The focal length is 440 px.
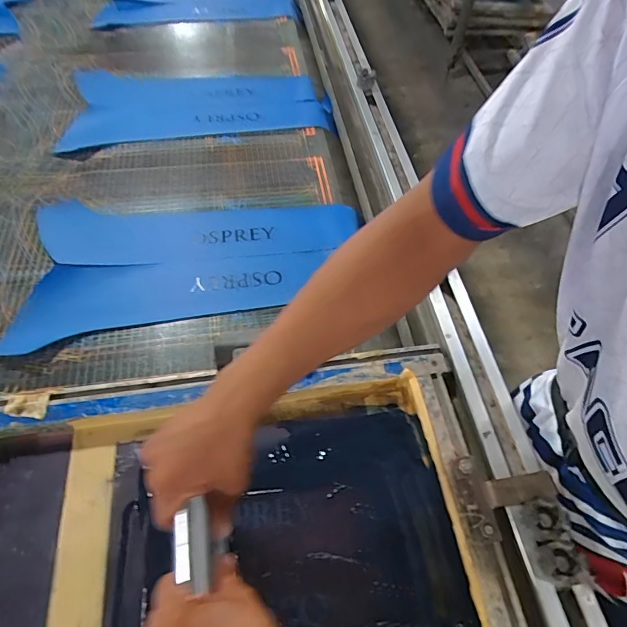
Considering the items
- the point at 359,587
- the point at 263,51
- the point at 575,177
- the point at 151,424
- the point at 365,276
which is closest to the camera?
the point at 575,177

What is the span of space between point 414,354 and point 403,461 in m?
0.12

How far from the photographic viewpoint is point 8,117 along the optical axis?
2.688ft

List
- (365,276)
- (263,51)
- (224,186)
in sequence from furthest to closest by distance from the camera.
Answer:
(263,51) → (224,186) → (365,276)

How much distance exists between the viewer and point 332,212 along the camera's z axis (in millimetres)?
664

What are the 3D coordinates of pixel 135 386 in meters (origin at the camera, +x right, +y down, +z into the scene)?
(-0.198, 0.081, 0.485)

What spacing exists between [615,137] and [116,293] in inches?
21.64

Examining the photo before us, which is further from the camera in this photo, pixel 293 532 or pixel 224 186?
pixel 224 186

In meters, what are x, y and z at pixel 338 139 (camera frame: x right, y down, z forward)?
(0.047, -0.327, 0.819)

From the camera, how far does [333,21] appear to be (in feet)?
3.10

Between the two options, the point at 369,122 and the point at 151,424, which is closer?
the point at 151,424

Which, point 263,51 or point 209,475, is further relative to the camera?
point 263,51

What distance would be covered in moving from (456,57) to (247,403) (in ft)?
6.65

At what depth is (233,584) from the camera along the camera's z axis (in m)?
0.33

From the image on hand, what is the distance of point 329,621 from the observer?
38.7cm

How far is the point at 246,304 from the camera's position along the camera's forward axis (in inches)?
22.60

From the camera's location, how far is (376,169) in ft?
2.33

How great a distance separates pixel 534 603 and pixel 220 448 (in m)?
0.32

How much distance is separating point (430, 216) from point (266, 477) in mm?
307

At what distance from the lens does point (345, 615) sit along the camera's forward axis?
391 millimetres

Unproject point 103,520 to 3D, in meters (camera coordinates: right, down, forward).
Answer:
(-0.206, 0.203, 0.427)

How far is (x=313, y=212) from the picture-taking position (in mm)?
666

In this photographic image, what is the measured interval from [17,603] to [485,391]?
20.15 inches
